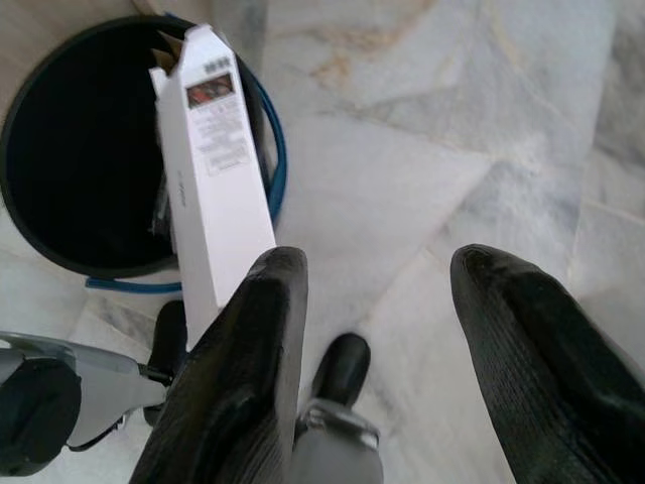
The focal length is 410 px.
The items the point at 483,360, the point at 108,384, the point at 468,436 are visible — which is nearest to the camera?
the point at 483,360

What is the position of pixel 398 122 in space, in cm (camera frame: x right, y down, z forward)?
(13.4, -17.5, 64.1)

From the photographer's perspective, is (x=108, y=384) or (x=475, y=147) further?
(x=475, y=147)

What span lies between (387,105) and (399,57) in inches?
3.26

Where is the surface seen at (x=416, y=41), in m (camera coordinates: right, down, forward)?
(0.167, -0.310, 0.652)

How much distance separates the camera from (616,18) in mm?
623

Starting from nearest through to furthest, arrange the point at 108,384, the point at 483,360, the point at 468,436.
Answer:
1. the point at 483,360
2. the point at 108,384
3. the point at 468,436

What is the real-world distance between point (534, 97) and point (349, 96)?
0.965 feet

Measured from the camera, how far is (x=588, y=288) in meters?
0.59

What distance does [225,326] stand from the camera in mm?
63

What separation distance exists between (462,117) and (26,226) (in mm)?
592

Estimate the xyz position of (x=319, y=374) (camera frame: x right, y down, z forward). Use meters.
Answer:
(0.007, 0.232, 0.645)

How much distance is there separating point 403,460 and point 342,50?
650 mm

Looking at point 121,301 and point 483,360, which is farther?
point 121,301

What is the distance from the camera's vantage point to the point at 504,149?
0.62 metres

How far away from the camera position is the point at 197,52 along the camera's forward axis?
37.6 centimetres

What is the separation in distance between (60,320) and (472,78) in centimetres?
79.2

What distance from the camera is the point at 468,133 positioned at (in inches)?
24.77

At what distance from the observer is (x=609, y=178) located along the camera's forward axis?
0.60 metres

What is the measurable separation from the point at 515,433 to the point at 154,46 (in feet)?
1.62

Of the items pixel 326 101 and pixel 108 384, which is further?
pixel 326 101

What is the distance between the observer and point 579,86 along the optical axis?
619 millimetres

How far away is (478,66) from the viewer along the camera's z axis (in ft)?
2.10
